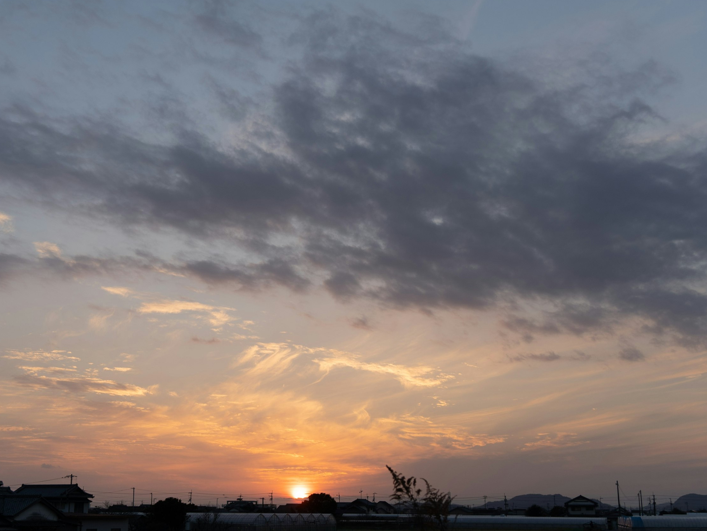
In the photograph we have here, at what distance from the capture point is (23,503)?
57.0 meters

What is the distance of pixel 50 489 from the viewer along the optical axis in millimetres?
70948

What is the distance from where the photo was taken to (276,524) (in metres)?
77.0

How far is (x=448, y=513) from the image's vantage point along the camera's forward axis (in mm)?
4413
